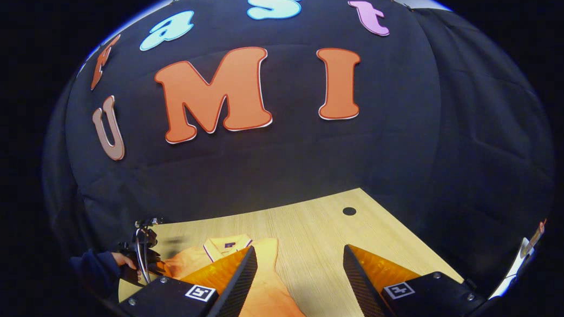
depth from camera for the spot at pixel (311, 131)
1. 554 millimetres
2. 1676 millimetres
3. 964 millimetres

1

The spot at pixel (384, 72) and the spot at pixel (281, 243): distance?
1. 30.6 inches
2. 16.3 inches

1

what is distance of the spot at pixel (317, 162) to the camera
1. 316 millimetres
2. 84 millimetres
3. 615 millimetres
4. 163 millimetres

3

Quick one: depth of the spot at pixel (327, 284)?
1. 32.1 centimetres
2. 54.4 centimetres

1

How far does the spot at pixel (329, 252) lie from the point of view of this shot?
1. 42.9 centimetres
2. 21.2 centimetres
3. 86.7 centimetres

1

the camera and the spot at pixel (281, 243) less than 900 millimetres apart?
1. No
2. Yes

2

